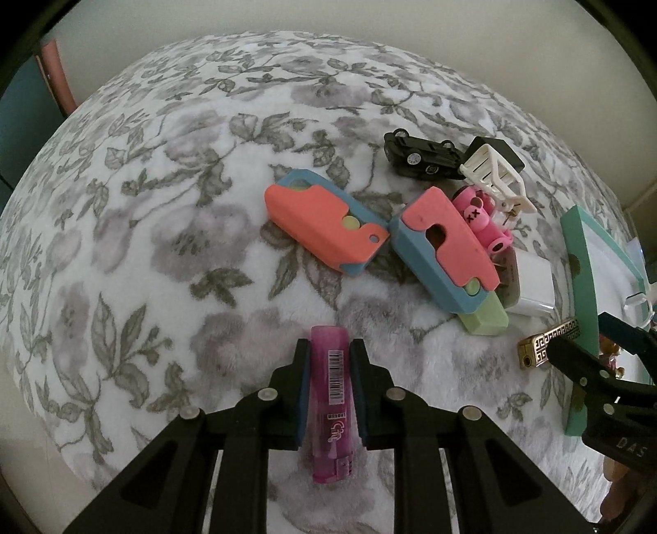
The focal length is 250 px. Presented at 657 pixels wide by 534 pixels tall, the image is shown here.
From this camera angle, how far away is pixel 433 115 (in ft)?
0.69

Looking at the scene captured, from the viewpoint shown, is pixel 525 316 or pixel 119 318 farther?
pixel 525 316

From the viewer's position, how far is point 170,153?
0.17 meters

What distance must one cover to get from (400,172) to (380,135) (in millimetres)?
50

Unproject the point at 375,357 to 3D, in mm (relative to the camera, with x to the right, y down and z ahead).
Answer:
(25, 40, 127)

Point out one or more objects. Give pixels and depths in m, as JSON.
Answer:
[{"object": "translucent pink plastic lighter", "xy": [331, 405], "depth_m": 0.107}]

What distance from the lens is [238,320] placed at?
0.13 meters

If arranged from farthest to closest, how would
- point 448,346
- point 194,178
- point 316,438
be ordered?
1. point 194,178
2. point 448,346
3. point 316,438

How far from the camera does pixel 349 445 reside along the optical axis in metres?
0.10

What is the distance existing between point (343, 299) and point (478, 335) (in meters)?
0.09

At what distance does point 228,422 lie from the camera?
0.07 m

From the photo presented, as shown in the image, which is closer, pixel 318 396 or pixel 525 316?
pixel 318 396

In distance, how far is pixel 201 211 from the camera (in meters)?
0.15

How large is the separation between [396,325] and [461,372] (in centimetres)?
5.1

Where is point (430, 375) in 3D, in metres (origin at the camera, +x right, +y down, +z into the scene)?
(0.057, 0.052, 0.125)

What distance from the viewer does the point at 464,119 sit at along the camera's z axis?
0.22 meters

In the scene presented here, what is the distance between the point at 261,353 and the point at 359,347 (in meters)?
0.05

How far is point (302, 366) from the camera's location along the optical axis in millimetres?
98
